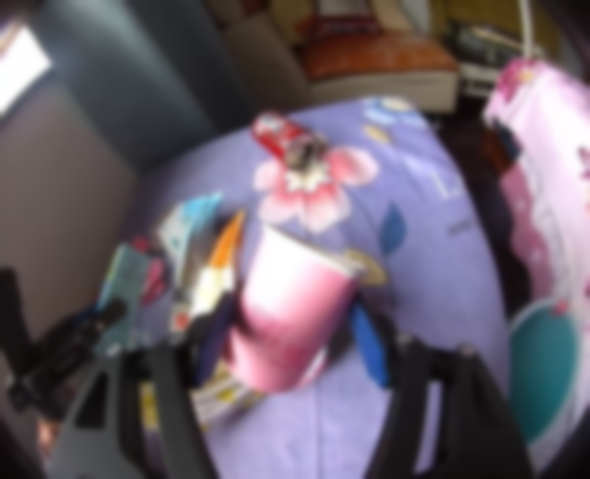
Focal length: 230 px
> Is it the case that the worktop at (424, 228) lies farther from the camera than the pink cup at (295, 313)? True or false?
True
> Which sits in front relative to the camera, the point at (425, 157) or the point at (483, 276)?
The point at (483, 276) is nearer the lens.
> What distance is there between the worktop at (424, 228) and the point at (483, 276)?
Approximately 0.081 m.
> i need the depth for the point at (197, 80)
It's roughly 0.428 m from the lens.
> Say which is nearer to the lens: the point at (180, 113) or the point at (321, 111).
The point at (321, 111) sits closer.
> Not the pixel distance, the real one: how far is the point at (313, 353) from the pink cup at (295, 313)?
Around 0.029 m, point to point.
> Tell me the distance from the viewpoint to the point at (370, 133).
Somewhere near 0.283 m.
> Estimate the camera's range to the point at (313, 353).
Close to 0.105 m.
